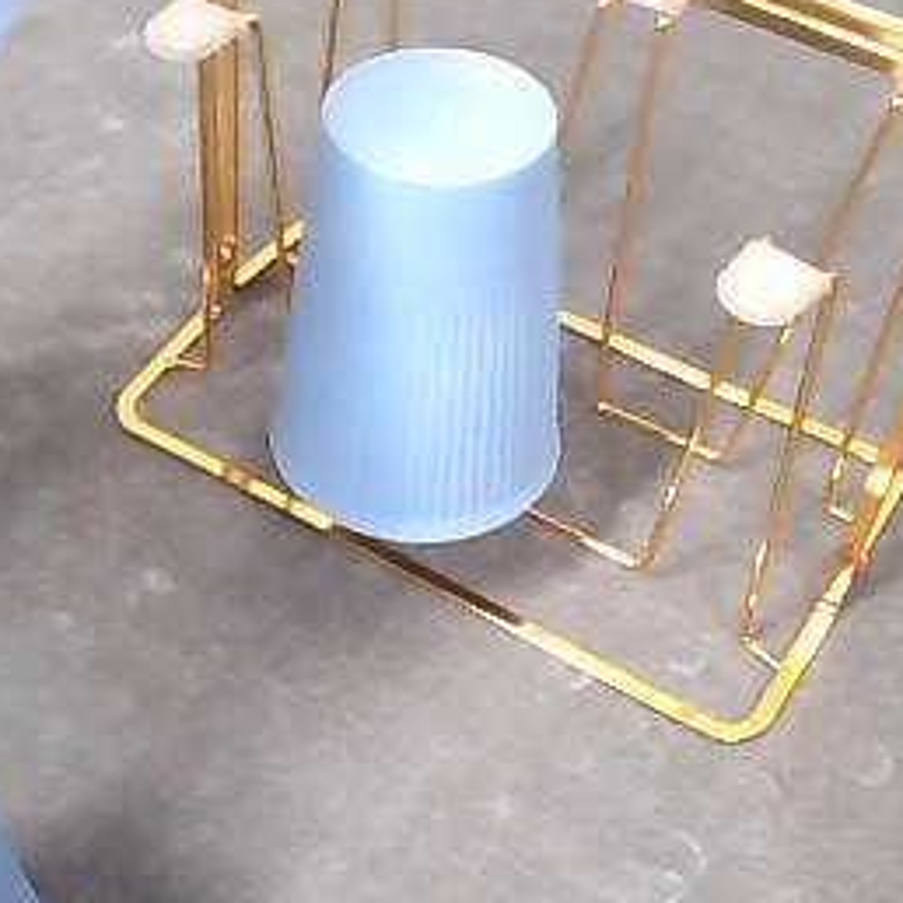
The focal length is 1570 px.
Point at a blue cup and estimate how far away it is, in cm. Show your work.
Pixel: (414, 421)
Edges: (414, 50), (414, 540)
Size in pixels = 540 − 50 = 490 px
Actual size ≈ 12.5 cm
Distance from the camera = focal length × actual size / size in pixels = 1570 × 12.5 / 490 = 40.1 cm
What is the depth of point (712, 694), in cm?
45.3
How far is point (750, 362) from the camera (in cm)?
53.8
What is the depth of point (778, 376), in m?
0.533
